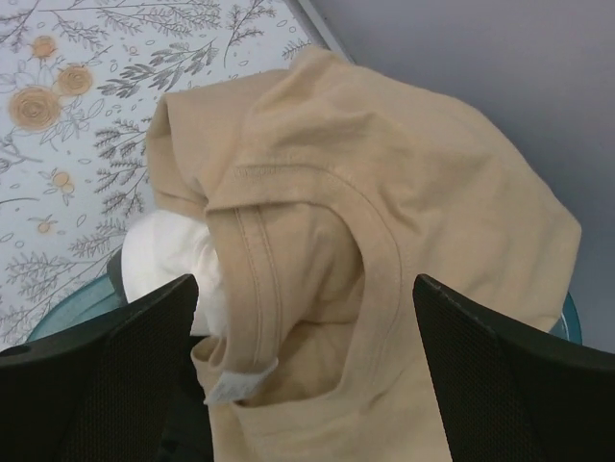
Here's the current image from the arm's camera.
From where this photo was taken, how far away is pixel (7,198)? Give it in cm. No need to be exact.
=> 31 centimetres
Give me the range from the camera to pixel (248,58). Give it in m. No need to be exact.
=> 0.35 metres
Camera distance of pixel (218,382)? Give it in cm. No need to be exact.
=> 18 centimetres
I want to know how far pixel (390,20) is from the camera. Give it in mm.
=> 310 millimetres
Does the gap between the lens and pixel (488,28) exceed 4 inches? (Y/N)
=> Y
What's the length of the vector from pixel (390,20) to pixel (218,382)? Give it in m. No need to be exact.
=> 0.30 metres
